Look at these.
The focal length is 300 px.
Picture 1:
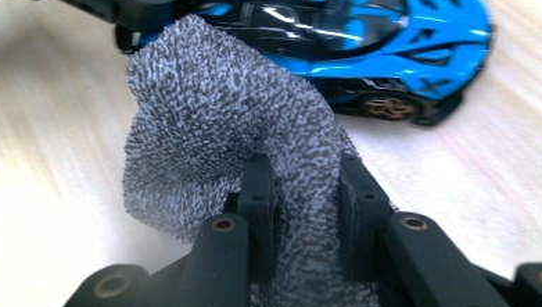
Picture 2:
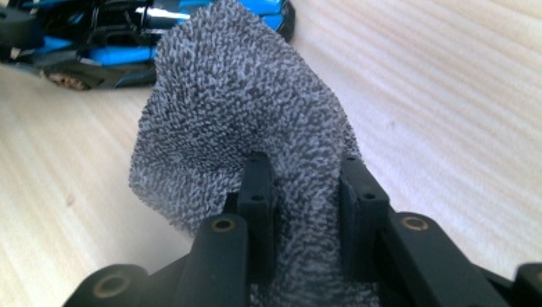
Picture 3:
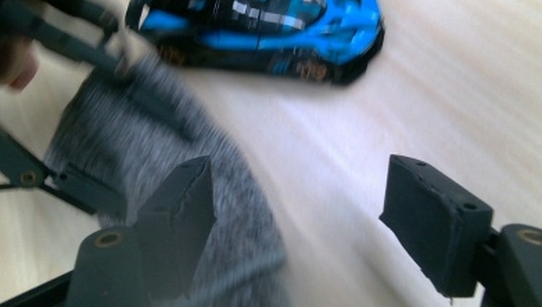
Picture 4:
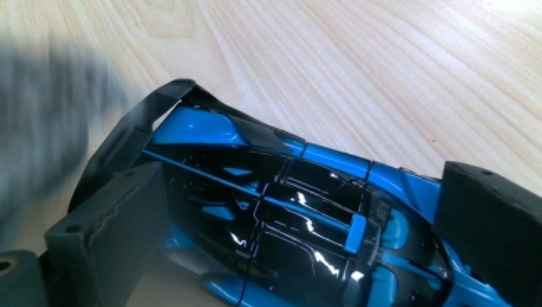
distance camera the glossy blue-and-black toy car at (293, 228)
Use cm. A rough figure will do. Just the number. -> 9
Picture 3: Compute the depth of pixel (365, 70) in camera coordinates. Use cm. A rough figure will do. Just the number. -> 17
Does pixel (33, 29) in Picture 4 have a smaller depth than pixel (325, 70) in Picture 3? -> No
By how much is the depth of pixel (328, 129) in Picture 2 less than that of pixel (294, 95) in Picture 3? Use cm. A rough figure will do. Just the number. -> 9
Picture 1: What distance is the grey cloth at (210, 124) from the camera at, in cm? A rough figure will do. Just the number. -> 8
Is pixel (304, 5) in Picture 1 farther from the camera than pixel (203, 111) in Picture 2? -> Yes
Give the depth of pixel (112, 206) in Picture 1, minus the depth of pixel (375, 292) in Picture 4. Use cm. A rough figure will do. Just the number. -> 6
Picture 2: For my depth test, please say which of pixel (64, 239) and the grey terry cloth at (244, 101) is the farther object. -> pixel (64, 239)
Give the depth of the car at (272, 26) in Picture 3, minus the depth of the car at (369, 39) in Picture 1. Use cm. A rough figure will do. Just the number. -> 5
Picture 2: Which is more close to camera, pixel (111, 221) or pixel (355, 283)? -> pixel (355, 283)
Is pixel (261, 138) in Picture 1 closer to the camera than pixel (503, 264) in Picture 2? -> Yes
